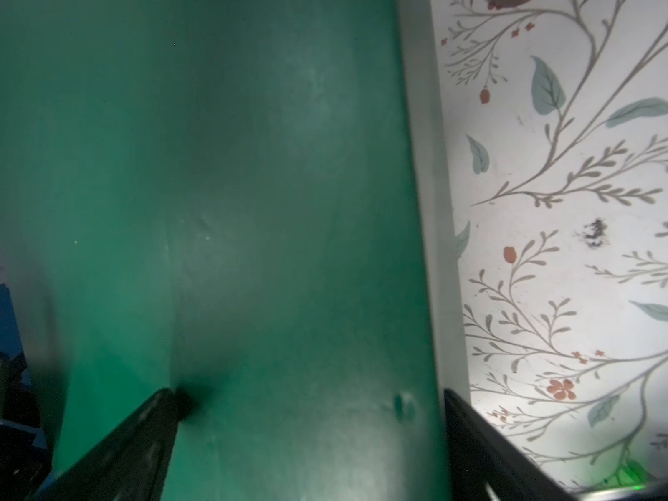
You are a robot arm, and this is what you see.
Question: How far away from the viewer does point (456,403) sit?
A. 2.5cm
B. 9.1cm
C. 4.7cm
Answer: B

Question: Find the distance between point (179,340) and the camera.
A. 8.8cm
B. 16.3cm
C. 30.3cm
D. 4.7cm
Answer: A

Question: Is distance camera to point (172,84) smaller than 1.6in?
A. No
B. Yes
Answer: A

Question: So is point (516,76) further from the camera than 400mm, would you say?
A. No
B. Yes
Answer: A

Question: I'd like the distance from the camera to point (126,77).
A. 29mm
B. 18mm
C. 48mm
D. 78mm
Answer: D

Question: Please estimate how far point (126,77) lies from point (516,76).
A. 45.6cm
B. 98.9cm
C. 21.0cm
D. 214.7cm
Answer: C

